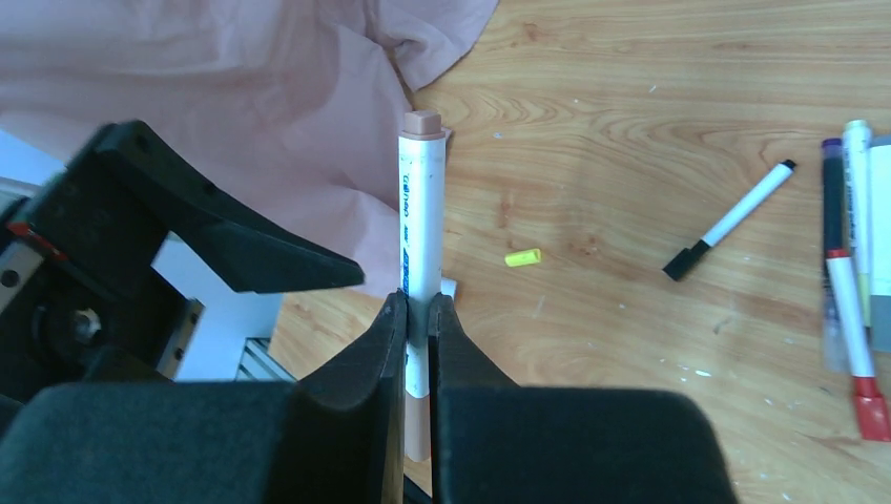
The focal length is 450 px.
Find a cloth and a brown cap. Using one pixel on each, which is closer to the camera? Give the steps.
Cloth: pixel (257, 79), depth ≈ 42.2 cm
Brown cap: pixel (421, 128), depth ≈ 12.0 cm
Comparison: 12.0 < 42.2
Answer: brown cap
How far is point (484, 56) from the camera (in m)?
0.47
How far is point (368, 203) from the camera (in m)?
0.47
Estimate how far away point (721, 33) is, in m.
0.33
